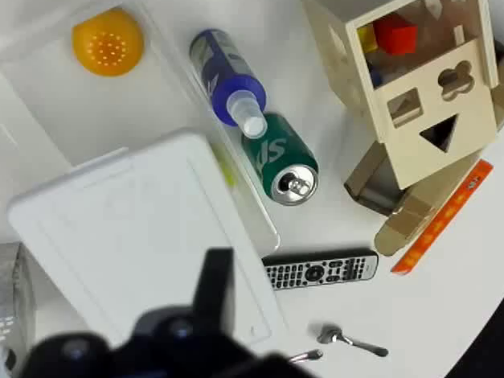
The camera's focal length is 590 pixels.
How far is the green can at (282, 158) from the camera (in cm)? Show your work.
Physical span ≈ 6.1 cm
Endpoints: (257, 173), (306, 146)
Span in pixels = √((306 - 257)² + (173 - 146)²) = 56 px
Distance from the camera = focal length × physical span / span in pixels = 590 × 6.1 / 56 = 64.3 cm
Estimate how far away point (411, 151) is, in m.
0.646
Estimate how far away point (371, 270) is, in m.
0.896
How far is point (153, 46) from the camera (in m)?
0.627
